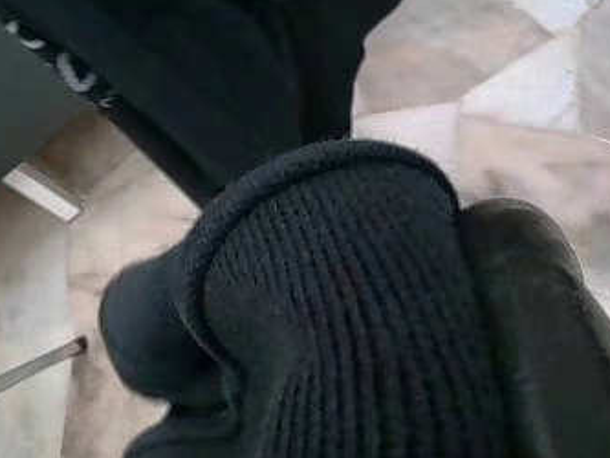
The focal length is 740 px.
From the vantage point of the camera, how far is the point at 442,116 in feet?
3.54

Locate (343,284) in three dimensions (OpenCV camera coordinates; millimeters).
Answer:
(3, 5, 65)

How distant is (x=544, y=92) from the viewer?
101.4 centimetres

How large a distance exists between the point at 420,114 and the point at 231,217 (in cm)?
105.3

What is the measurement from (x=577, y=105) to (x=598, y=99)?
0.03 m

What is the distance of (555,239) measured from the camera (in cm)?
7.8

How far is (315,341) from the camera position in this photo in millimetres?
63

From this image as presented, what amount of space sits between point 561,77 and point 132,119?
70.0 cm

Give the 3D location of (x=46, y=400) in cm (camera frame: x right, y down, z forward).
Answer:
(-42.5, 28.3, 121.8)

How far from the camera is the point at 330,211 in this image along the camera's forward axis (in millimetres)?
71

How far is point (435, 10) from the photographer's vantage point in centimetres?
117.7

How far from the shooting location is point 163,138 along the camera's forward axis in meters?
0.52

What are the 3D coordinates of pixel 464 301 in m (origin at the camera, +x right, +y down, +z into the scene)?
(0.014, 0.006, 0.065)

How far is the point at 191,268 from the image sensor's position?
75mm

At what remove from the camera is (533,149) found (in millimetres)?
985
